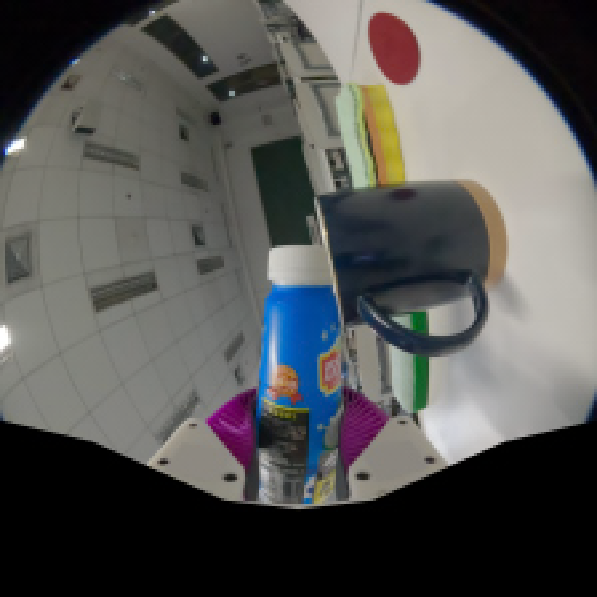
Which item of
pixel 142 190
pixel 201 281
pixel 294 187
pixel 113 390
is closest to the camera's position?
pixel 113 390

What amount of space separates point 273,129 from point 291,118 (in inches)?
23.89

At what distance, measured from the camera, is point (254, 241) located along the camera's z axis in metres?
5.65

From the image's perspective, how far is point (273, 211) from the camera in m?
5.49

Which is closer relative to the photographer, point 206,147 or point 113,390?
point 113,390

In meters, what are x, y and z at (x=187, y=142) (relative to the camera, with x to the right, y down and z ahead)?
(-2.376, -3.318, 3.727)

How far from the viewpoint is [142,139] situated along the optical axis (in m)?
2.31

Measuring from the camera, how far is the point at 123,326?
2.02 metres

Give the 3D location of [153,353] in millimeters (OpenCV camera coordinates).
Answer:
(-1778, 679, 2389)

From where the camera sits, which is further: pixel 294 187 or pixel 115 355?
pixel 294 187

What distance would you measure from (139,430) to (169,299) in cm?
183.4

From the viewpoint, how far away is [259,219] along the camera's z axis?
5544 mm

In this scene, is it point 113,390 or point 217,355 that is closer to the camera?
point 113,390

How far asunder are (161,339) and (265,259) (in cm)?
359.5

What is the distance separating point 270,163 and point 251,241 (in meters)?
2.10

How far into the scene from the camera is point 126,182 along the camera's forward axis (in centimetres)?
212.6

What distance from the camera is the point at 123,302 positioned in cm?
208.2

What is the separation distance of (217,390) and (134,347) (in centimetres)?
180.5

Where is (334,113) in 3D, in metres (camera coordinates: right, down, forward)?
(0.164, -0.849, 0.812)

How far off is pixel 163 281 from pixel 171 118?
3449 mm

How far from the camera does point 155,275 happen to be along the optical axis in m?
2.71

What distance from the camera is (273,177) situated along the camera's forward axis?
17.428 feet

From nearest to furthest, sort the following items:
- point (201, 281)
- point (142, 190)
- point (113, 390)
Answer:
1. point (113, 390)
2. point (142, 190)
3. point (201, 281)
